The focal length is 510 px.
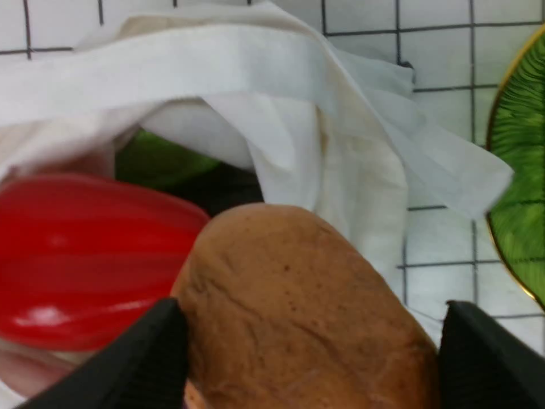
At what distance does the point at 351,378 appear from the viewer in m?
0.098

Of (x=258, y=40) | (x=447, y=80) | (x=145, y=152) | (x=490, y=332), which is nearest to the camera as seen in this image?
(x=490, y=332)

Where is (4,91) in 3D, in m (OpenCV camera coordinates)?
(-0.095, -0.041, 0.191)

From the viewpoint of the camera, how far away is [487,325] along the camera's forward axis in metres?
0.098

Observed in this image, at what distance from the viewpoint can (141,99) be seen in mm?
180

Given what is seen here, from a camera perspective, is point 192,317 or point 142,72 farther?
point 142,72

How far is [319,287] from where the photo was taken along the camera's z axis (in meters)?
0.108

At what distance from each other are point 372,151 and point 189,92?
0.090 meters

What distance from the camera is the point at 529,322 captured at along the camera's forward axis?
0.340m

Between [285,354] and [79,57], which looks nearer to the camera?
[285,354]

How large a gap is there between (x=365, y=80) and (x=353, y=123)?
0.098 metres

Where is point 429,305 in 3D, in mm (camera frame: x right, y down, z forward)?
(106, 68, 341)

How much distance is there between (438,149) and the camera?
0.826 feet

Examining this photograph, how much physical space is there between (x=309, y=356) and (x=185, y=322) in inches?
1.16

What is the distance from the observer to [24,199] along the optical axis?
0.656 feet

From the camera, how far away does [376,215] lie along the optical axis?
23.9cm

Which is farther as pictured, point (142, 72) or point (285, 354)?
point (142, 72)

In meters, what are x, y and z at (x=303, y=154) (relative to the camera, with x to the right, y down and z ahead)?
(0.014, -0.022, 0.223)

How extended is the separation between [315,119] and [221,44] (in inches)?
2.31

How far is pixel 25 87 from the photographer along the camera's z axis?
19.0 cm

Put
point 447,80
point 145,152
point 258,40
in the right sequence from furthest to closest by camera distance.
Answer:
point 447,80 → point 145,152 → point 258,40

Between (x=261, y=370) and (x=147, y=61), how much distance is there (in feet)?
0.393

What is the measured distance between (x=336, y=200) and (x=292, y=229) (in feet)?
0.344
